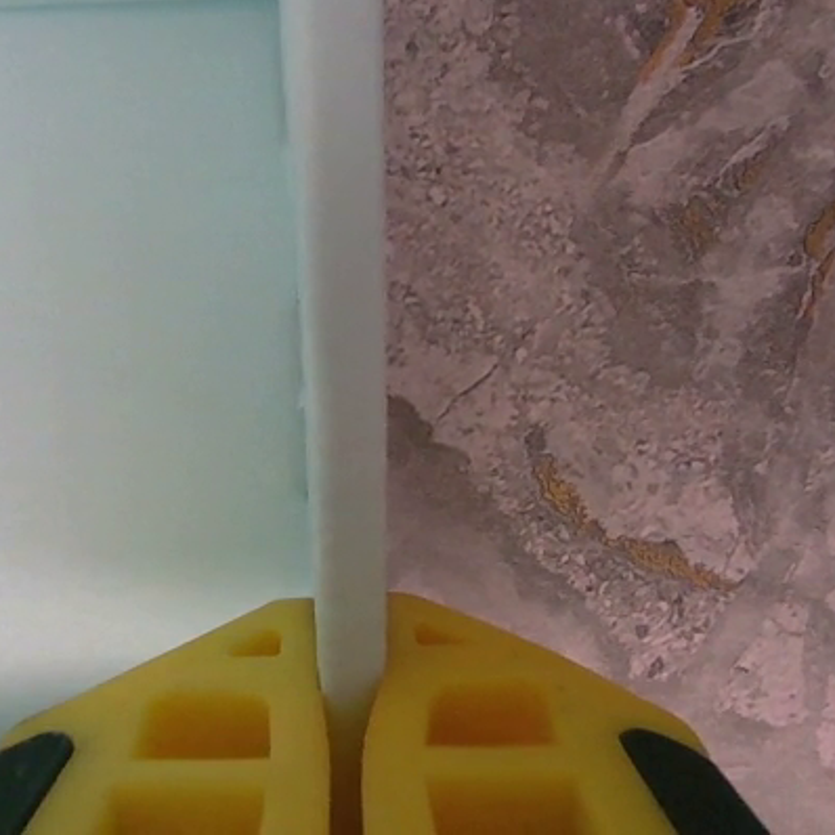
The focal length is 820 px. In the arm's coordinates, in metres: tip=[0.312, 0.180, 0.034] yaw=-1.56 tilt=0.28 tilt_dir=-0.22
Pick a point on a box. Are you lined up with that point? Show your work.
Box: pixel (24, 284)
Going straight down, the gripper lands at: (345, 642)
Offset right in the picture ~ -0.037 m
Offset up in the picture ~ 0.040 m
Picture right, in the arm's axes = (cos(yaw), sin(yaw)) = (cos(-1.56), sin(-1.56)) = (0.011, -1.000)
Picture up, in the arm's axes = (-sin(yaw), cos(yaw)) = (1.000, 0.011)
Move = offset right * picture right + offset up * picture up = -0.037 * (0.011, -1.000) + 0.040 * (1.000, 0.011) = (0.040, 0.037) m
Goal = tip + move = (0.312, 0.180) + (0.040, 0.037) = (0.352, 0.217) m
Distance to move = sqrt(0.040**2 + 0.037**2) = 0.054 m
Lined up (within 0.02 m)? 0.054 >= 0.02, so no
